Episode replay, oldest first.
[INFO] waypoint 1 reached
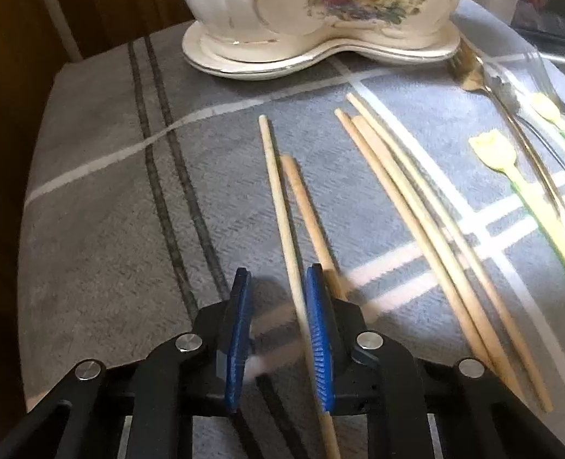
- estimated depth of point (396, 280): 0.13 metres
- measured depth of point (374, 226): 0.15 metres
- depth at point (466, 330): 0.12 metres
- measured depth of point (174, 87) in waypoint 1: 0.19 metres
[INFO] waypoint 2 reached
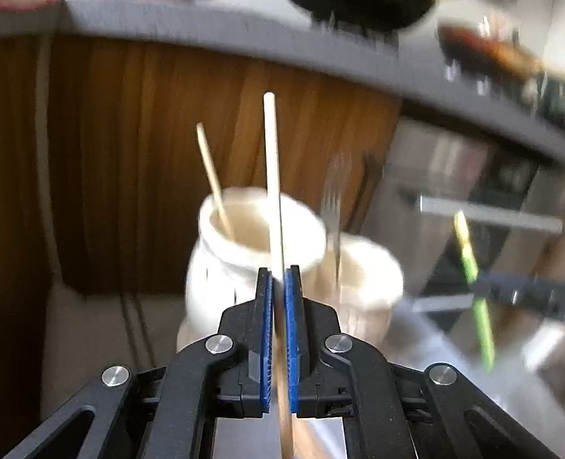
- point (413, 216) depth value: 0.54 metres
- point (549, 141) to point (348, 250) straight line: 0.52 metres
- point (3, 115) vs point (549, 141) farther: point (549, 141)
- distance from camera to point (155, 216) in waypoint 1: 0.15 metres
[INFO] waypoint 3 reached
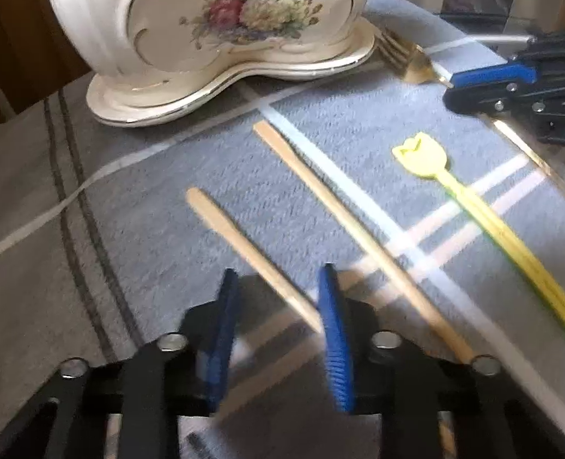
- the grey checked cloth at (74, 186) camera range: 0.16 metres
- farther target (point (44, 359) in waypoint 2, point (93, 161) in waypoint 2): point (93, 161) in waypoint 2
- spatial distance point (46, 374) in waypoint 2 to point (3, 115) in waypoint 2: 0.26 metres
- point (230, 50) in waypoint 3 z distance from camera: 0.16 metres
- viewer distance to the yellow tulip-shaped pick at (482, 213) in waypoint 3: 0.14 metres
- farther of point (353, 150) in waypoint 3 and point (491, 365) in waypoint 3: point (353, 150) in waypoint 3
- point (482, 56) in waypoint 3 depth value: 0.22 metres
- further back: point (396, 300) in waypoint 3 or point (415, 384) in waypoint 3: point (396, 300) in waypoint 3
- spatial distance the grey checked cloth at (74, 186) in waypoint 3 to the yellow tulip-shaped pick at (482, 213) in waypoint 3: 0.22 metres
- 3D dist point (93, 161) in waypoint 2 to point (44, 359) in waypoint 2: 0.26 metres
